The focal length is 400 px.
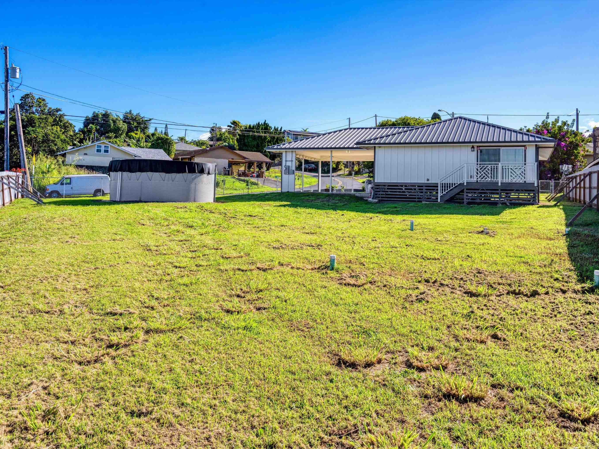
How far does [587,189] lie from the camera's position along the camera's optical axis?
54.8 ft

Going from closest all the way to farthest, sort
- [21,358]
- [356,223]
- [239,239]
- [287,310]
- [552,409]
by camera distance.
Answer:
1. [552,409]
2. [21,358]
3. [287,310]
4. [239,239]
5. [356,223]

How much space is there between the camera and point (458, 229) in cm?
1022

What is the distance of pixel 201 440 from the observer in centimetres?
293

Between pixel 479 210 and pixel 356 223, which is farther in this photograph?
pixel 479 210

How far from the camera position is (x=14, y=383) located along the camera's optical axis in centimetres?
373

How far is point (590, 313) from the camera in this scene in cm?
457

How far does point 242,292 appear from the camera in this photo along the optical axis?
19.3 ft

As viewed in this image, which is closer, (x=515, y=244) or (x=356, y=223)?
(x=515, y=244)

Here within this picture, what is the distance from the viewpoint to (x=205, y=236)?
10258mm

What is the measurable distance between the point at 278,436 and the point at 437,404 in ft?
4.31

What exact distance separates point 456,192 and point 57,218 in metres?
15.9

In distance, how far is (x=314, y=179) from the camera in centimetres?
5015

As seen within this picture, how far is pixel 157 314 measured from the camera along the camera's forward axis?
5.19 m

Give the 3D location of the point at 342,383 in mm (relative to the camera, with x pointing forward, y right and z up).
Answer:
(3537, 389, -1428)

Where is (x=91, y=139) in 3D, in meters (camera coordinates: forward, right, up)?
(60.29, -31.02, 12.62)

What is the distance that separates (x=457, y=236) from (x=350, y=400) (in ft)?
22.6

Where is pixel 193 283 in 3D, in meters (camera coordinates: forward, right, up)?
(6.39, -1.68, -0.94)

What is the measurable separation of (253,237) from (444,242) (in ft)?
14.7

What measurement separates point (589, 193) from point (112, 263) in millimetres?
18058

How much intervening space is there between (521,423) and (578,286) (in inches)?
132

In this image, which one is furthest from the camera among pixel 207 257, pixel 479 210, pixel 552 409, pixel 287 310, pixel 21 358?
pixel 479 210
